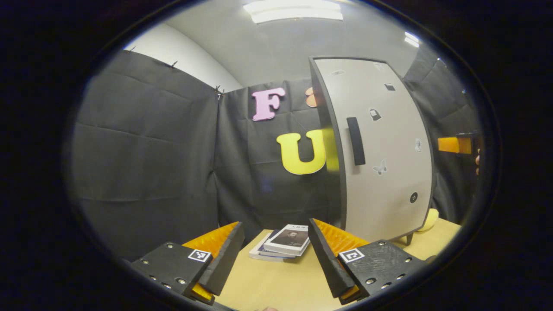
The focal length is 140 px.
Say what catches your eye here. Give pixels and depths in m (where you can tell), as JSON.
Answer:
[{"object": "wooden worktop", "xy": [277, 285]}, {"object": "footed cabinet", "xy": [379, 173], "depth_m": 0.330}]

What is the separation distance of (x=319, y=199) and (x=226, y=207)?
69.7 cm

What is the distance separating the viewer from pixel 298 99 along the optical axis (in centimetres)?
105.2

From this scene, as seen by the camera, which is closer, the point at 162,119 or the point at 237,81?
the point at 162,119

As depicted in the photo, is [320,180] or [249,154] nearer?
[320,180]

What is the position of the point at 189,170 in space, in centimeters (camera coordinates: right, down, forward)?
(-58.1, 10.2, 80.6)

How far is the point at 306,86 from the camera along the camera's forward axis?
1071 mm

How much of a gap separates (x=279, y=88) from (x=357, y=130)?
1.003 metres

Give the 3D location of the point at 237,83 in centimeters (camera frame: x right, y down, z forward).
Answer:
(-80.7, -178.4, 245.9)

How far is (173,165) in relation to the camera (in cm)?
69.4

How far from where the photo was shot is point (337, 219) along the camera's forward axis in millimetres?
420

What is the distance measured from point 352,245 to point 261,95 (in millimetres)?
1303

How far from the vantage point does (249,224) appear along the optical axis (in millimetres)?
942

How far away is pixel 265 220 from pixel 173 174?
0.732m

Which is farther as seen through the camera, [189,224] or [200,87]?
[200,87]

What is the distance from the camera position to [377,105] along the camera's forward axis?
0.344m

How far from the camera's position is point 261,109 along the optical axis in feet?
3.629

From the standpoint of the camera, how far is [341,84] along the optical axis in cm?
39.2
